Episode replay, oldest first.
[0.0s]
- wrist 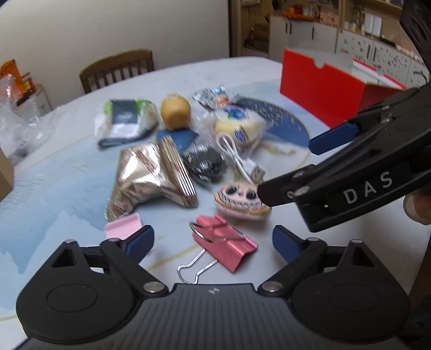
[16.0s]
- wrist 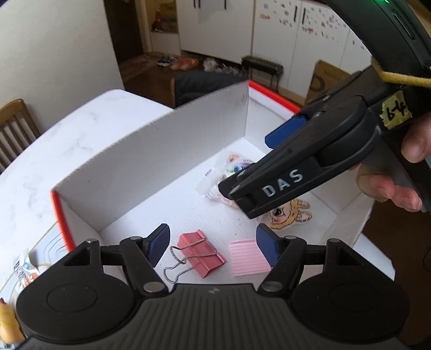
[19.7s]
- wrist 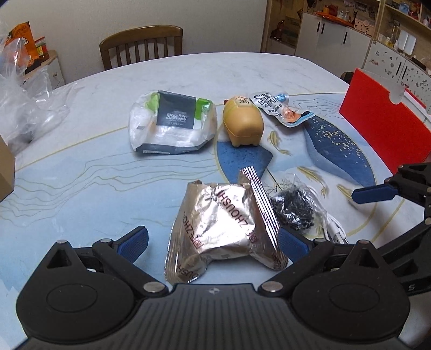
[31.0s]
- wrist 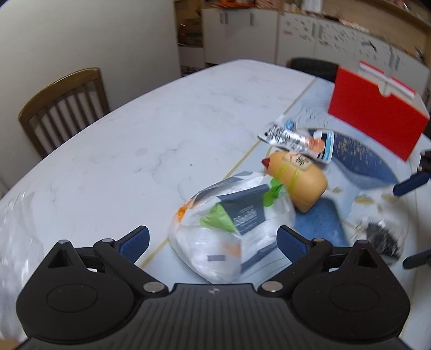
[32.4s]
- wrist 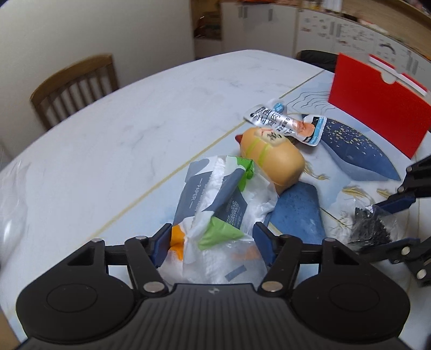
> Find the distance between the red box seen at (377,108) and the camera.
about 9.8 inches
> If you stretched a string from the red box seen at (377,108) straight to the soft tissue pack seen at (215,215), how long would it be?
about 13.7 inches
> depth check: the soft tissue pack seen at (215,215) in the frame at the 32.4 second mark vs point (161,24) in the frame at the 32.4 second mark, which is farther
point (161,24) in the frame at the 32.4 second mark
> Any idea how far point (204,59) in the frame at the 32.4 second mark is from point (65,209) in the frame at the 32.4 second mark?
about 20.2 inches
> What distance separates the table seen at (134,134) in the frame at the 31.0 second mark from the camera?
about 12.6 inches
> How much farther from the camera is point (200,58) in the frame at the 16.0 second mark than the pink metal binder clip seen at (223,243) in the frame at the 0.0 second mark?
78.9 inches
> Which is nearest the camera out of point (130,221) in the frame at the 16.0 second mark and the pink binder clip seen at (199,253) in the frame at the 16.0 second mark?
the pink binder clip seen at (199,253) in the frame at the 16.0 second mark
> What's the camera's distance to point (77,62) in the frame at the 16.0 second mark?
about 30.6 inches
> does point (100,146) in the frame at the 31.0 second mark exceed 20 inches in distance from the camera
no
